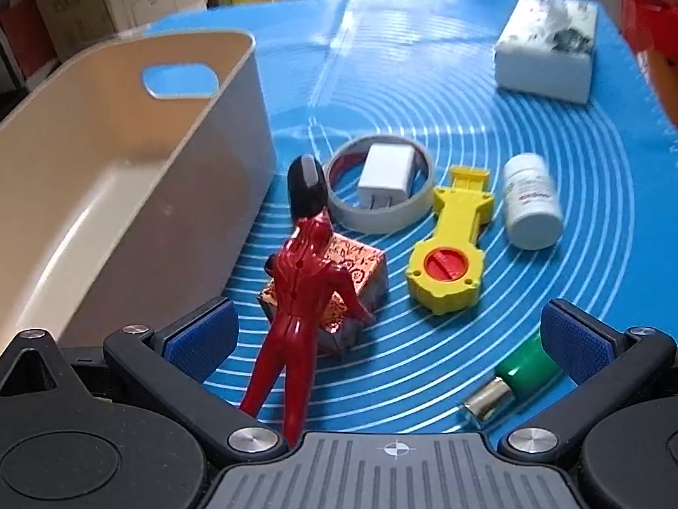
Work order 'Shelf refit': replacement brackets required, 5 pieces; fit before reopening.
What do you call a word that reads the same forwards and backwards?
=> A palindrome
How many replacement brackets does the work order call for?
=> 5 pieces
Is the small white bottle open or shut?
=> The small white bottle is shut, with its cap on.
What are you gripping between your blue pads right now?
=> Nothing
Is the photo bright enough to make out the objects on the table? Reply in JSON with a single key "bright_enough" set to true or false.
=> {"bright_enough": true}
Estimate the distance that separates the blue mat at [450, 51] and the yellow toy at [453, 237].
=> ~0.28 m
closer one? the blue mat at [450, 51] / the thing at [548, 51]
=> The thing at [548, 51] is closer to the camera.
